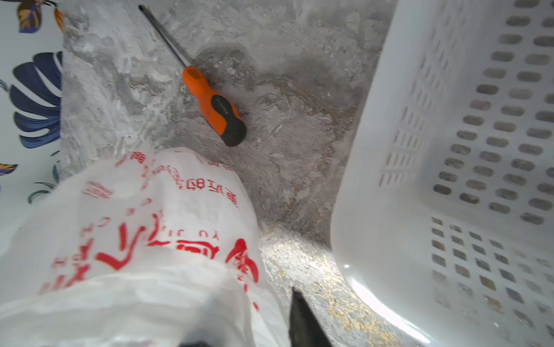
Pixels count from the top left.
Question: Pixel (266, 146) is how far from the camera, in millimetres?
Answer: 247 millimetres

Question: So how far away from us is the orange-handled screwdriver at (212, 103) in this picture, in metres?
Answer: 0.236 metres

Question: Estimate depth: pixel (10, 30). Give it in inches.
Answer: 15.9 inches

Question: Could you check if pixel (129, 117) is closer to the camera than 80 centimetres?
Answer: yep

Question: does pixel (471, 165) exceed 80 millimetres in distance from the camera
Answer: yep

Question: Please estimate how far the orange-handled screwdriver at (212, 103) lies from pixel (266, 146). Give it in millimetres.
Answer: 69 millimetres

